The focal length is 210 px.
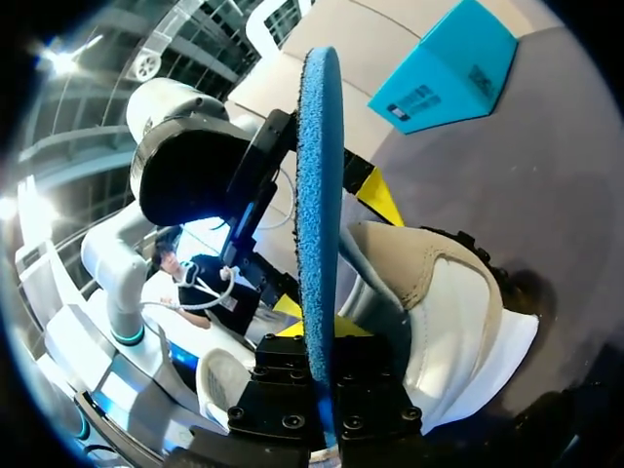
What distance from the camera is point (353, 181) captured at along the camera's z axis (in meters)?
0.12

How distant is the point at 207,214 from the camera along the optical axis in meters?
0.13

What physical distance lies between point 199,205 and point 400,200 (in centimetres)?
31.6

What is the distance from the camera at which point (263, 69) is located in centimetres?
123.7

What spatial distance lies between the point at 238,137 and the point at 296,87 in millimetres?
1687

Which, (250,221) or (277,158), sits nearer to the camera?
(277,158)

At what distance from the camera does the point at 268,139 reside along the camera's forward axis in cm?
11.3

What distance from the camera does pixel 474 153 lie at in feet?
0.65

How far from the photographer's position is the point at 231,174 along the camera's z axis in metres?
0.13

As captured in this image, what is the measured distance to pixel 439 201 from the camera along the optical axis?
23.3 centimetres

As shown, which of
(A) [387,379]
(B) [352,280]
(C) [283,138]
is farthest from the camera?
(B) [352,280]

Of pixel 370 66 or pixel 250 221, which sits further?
pixel 370 66

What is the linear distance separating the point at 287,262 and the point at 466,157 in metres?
1.86

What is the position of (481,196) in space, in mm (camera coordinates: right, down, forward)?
(161, -45, 165)

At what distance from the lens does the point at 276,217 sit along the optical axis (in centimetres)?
186.6

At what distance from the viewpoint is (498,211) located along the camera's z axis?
136mm

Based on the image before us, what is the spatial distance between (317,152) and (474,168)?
240mm

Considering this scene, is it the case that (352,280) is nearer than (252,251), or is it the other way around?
(252,251)

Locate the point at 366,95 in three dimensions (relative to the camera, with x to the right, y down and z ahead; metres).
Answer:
(0.352, -1.262, 1.442)

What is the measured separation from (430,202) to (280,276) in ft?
0.71

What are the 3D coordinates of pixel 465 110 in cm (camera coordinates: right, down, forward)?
(22.3, -20.6, 22.2)

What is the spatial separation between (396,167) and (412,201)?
185 mm

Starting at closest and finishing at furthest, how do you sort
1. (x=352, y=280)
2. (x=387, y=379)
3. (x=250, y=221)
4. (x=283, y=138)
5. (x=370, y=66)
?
(x=387, y=379), (x=283, y=138), (x=250, y=221), (x=352, y=280), (x=370, y=66)
